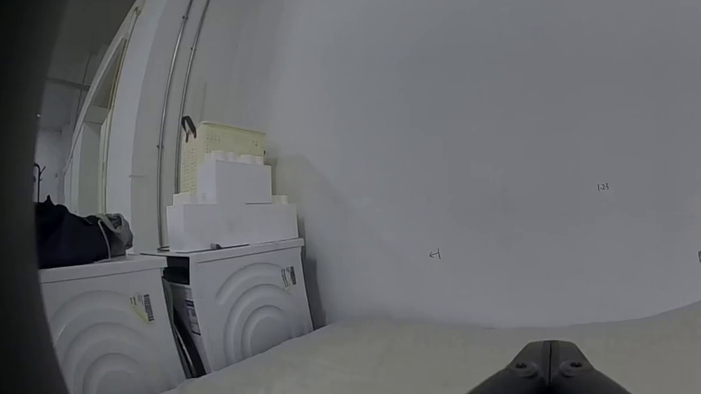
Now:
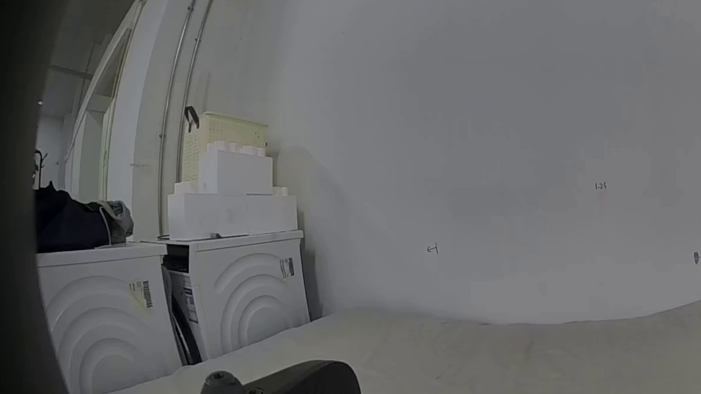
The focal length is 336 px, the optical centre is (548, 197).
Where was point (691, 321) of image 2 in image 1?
[697, 320]
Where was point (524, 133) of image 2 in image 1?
[524, 135]
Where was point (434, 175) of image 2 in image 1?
[435, 180]
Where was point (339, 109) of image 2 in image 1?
[337, 116]
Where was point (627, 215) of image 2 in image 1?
[630, 216]
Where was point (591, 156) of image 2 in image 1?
[592, 157]
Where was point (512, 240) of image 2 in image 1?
[515, 244]
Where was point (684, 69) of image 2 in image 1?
[684, 68]
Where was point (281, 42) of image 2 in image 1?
[277, 49]
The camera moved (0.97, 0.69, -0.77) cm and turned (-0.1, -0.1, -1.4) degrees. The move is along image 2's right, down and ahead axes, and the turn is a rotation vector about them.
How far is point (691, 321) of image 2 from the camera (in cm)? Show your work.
Same point in image 1: (697, 320)
Lens distortion: too large to triangulate
Depth ≈ 95.7 cm
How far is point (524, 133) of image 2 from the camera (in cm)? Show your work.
Same point in image 1: (524, 135)
Lens distortion: small
With the camera's turn undone = (524, 135) rotated by (0.1, 0.1, 1.4) degrees = (526, 134)
Parallax in x = 526 − 524 = 2 px, too small to triangulate
Depth ≈ 120.8 cm
